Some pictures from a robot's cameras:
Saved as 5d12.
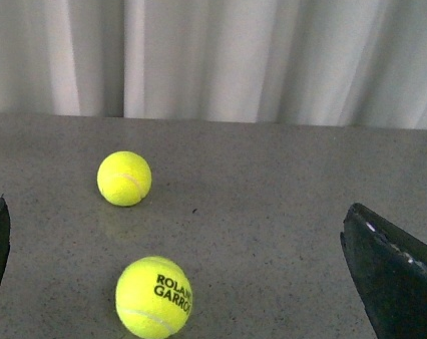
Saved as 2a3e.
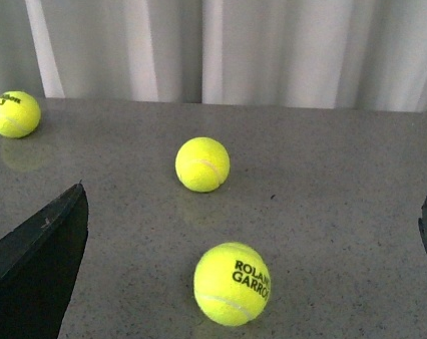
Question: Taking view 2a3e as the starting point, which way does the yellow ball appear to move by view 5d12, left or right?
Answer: left

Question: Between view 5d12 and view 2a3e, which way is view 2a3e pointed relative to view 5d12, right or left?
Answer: left

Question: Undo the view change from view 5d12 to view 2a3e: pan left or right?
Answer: right

